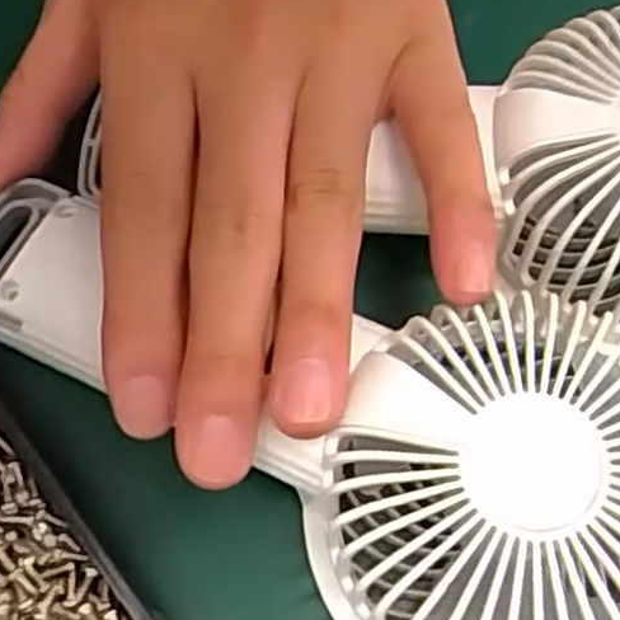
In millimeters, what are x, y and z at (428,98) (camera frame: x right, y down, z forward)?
(27, -48, 196)

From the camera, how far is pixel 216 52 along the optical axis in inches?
7.54

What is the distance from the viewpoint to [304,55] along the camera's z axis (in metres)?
0.19

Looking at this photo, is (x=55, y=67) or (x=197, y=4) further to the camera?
(x=55, y=67)

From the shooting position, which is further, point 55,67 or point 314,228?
point 55,67

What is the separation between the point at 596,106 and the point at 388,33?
5.2 centimetres

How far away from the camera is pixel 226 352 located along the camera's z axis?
175 mm

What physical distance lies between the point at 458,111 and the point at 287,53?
4.0cm

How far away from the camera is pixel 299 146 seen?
19.2cm

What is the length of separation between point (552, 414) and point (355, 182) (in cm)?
6.5

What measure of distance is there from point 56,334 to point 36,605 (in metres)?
0.06

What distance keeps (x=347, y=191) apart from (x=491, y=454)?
6.4 cm

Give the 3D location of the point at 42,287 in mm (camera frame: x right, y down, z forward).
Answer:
(-60, -5, 200)

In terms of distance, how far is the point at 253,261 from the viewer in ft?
0.59

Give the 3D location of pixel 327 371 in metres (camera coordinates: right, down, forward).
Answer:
(0.003, 0.012, 0.174)

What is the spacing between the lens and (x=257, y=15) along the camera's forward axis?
19.4 cm

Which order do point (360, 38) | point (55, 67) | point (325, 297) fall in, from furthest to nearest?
point (55, 67)
point (360, 38)
point (325, 297)

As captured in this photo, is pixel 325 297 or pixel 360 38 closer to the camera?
pixel 325 297

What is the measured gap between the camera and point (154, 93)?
0.19 m

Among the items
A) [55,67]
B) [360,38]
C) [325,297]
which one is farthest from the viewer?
[55,67]

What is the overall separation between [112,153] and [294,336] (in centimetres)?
5.7

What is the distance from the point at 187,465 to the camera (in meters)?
0.17

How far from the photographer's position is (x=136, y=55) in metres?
0.19
